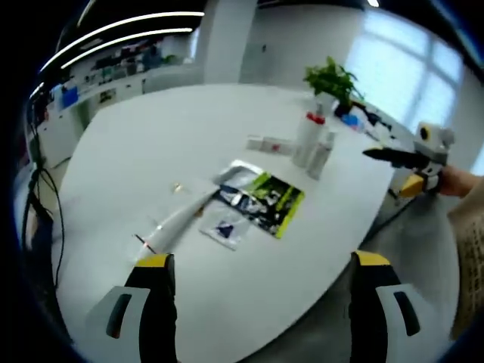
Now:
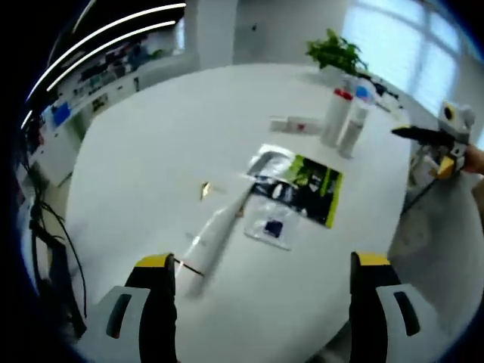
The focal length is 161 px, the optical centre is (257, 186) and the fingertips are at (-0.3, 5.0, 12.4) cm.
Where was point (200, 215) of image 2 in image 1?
[165, 208]
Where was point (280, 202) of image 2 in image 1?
[236, 209]
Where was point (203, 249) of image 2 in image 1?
[162, 235]
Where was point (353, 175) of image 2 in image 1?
[316, 195]
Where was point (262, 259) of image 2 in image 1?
[210, 254]
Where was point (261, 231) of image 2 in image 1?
[213, 230]
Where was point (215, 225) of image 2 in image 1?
[175, 219]
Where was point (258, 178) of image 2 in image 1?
[222, 187]
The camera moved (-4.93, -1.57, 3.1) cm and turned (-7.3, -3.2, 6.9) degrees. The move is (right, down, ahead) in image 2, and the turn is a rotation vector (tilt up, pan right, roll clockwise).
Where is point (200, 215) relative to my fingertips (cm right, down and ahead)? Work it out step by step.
Same point in image 1: (165, 208)
Lens distortion: too large to triangulate
Depth ≈ 18.8 cm
Right of the camera ≈ -7.0 cm
Down from the camera ≈ 3.6 cm
From the fingertips = (right, down, depth) - fingertips = (-7.0, 3.6, 18.8) - (-0.3, 5.0, 12.4) = (-6.7, -1.4, 6.4) cm
If I closed now, would that point be between the fingertips? no
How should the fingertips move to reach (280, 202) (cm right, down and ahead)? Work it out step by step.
Same point in image 1: (236, 209)
Lens distortion: small
Corrected for the turn = (236, 209) rotated by (7.3, 3.2, -6.9) degrees = (247, 190)
Shift in x = 247 - 280 = -33 px
Pixels from centre = 247 - 257 = -10 px
Depth = (focal length × move right - pixels from centre × move ahead) / shift = (161 × (-4.93) - (-10) × 3.1) / (-33) = (-793.73 - (-31)) / (-33) = -762.73 / (-33) = 23.1 cm
Right of the camera = (x - centre x) × depth / focal length = (280 - 257) × 23.1 / 161 = 3.3 cm
Down from the camera = (y - centre y) × depth / focal length = (202 - 186) × 23.1 / 161 = 2.3 cm
From the fingertips = (right, down, depth) - fingertips = (3.3, 2.3, 23.1) - (-0.3, 5.0, 12.4) = (3.6, -2.7, 10.7) cm
If I closed now, would that point be between the fingertips? no
